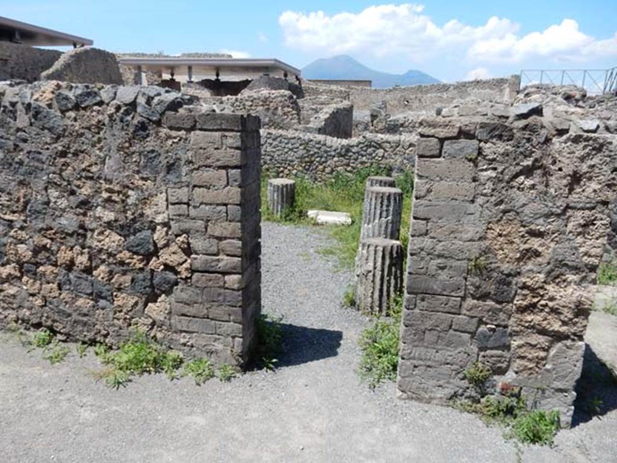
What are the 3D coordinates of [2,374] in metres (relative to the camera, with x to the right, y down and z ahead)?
(-2.83, 1.32, 4.48)

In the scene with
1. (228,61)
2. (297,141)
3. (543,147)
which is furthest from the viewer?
(228,61)

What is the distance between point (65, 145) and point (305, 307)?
3314 mm

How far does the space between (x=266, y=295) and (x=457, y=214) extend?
3.43 m

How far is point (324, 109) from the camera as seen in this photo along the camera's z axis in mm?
15406

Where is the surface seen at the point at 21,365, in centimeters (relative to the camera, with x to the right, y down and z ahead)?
(-274, 128, 463)

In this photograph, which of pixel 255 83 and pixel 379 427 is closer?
pixel 379 427

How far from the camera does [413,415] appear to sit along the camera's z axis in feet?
13.4

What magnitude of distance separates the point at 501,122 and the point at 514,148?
0.21m

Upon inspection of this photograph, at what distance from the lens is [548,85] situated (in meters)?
13.0

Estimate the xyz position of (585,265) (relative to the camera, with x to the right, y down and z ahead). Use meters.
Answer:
(2.07, 0.25, 3.64)

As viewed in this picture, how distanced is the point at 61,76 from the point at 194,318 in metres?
12.6

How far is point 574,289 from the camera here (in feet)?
12.1

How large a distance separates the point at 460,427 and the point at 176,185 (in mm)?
3134

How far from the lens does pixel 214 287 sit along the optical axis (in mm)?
4445

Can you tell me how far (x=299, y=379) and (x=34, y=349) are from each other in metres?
2.71

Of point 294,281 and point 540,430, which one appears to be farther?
point 294,281

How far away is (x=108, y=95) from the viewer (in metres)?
4.23

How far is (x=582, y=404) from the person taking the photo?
4230 mm

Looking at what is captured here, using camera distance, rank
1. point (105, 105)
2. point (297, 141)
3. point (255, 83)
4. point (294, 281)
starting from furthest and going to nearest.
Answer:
point (255, 83)
point (297, 141)
point (294, 281)
point (105, 105)

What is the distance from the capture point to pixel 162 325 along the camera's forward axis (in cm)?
469

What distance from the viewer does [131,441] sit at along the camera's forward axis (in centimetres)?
371
